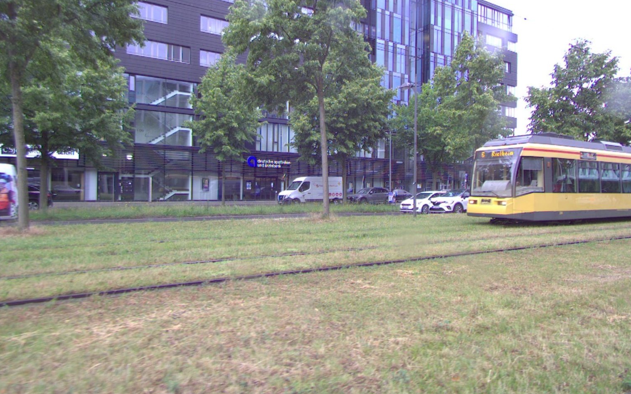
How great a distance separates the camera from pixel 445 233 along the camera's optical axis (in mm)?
11357

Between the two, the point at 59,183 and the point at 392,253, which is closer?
the point at 392,253

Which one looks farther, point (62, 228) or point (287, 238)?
point (62, 228)

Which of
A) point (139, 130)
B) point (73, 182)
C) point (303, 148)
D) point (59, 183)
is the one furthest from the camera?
point (139, 130)

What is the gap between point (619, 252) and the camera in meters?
8.94

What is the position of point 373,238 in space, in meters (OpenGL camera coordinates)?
(1.40, -0.96, -10.05)

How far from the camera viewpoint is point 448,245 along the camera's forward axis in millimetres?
9121

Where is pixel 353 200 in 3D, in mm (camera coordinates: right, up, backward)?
(2976, -248, -32647)

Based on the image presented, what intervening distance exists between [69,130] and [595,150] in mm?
24365

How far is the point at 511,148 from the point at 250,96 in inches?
421

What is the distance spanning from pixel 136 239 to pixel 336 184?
24.8 metres

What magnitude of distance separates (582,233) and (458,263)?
277 inches

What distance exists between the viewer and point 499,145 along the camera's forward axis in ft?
53.8

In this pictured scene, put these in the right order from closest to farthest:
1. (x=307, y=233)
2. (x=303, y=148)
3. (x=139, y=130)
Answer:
(x=307, y=233), (x=303, y=148), (x=139, y=130)

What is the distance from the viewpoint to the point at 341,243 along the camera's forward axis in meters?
9.30

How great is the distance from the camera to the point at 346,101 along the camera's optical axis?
2708cm

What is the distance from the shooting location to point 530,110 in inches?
1141

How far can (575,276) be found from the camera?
6399 millimetres

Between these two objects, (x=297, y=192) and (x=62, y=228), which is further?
(x=297, y=192)

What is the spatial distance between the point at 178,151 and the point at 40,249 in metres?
30.8

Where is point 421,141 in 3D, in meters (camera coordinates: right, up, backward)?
(9.03, 4.62, -35.34)

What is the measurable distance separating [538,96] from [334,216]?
18177 mm

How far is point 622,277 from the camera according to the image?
6.01 meters
